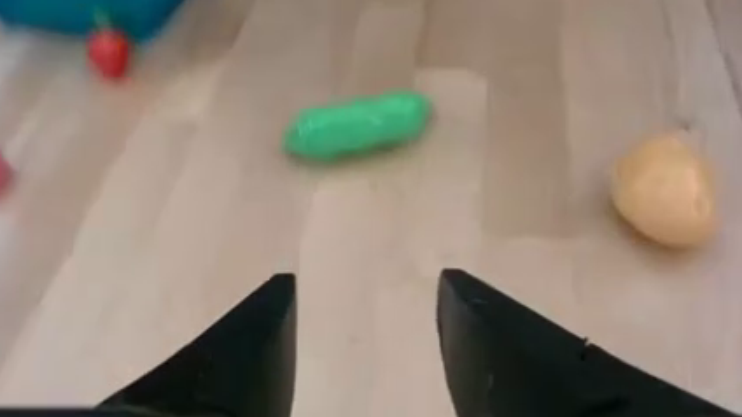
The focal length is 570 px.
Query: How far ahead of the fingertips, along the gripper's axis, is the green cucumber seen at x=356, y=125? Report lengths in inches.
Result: Still 9.0 inches.
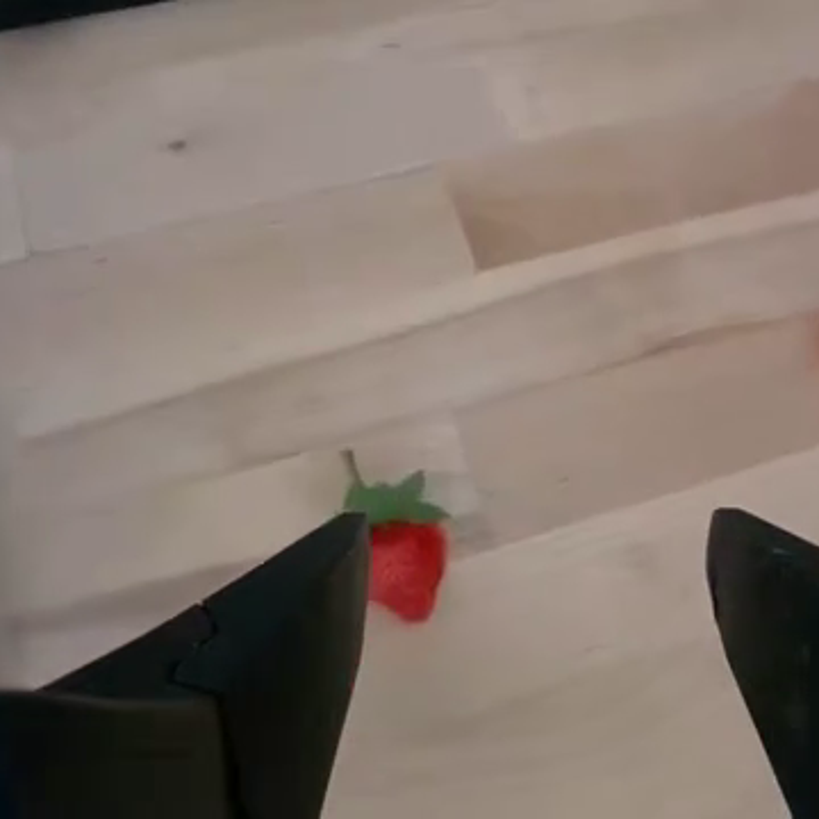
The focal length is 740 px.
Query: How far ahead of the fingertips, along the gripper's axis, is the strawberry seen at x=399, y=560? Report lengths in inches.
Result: Still 3.6 inches.
